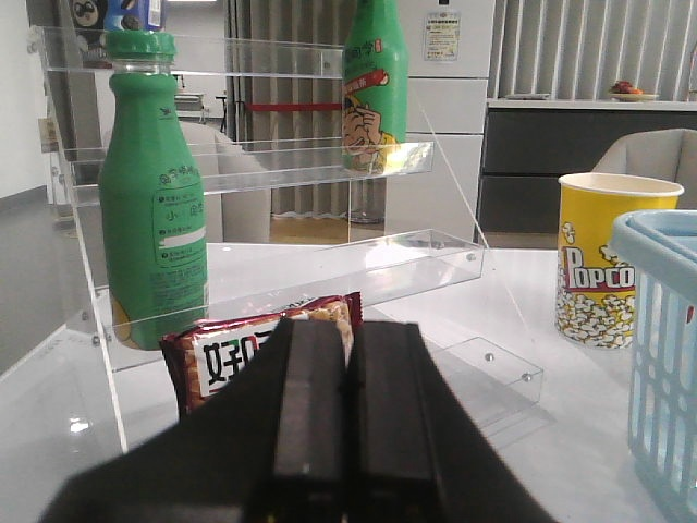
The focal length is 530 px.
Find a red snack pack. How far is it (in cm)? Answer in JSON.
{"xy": [204, 356], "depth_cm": 33.1}
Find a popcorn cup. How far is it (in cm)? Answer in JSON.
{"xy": [594, 280], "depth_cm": 57.3}
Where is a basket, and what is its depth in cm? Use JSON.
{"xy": [655, 240], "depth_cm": 33.8}
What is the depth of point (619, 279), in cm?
56.1
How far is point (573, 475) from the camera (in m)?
0.401
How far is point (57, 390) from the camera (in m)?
0.503
